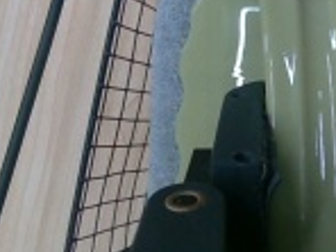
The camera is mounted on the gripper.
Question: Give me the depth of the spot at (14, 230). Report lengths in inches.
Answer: The depth is 13.5 in.

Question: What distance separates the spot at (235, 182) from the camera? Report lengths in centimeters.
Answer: I'd say 7.6 cm.

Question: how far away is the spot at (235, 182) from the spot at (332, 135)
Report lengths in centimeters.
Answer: My estimate is 2.2 cm.

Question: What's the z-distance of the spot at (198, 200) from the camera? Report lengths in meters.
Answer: Depth: 0.074 m.

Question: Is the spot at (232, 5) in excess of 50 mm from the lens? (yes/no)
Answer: Yes

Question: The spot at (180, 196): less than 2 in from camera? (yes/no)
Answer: No

